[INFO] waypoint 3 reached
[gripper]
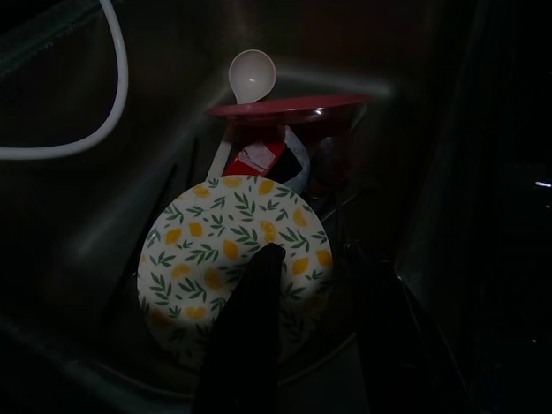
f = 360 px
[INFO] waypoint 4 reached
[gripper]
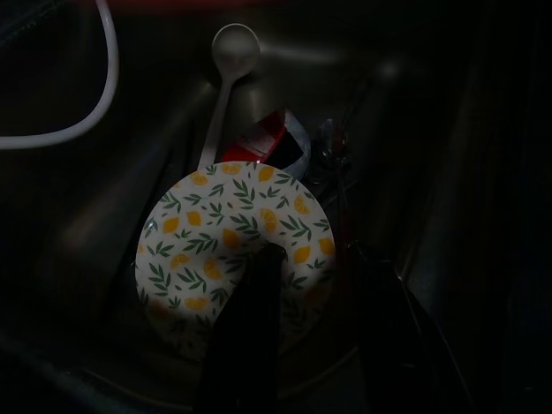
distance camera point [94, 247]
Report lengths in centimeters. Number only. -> 38.5
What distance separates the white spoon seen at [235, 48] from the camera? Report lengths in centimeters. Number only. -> 51.4
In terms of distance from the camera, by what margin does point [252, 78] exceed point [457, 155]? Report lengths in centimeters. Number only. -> 36.1
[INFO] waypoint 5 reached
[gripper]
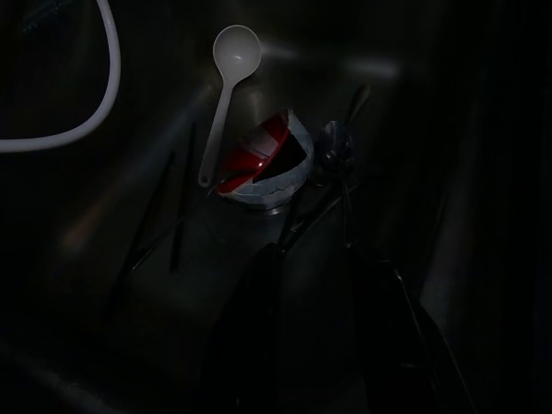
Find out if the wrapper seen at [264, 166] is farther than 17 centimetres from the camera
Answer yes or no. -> yes
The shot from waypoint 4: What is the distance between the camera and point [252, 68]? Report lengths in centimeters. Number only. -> 52.6
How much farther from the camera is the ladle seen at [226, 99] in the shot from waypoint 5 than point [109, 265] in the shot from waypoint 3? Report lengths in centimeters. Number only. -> 11.2
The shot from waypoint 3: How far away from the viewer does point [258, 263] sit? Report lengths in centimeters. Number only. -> 9.6
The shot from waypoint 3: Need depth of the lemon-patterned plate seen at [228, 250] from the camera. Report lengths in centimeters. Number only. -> 35.1
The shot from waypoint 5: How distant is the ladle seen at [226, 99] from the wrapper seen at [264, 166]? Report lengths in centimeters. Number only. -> 19.2
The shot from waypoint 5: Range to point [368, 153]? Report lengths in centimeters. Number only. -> 42.8
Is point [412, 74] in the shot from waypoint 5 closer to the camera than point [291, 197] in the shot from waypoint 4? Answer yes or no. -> no
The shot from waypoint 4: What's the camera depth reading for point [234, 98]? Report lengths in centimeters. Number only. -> 51.4
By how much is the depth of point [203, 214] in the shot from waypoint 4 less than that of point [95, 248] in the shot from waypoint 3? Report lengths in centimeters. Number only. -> 5.2
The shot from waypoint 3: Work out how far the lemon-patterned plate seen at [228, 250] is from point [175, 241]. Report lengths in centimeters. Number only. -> 5.3
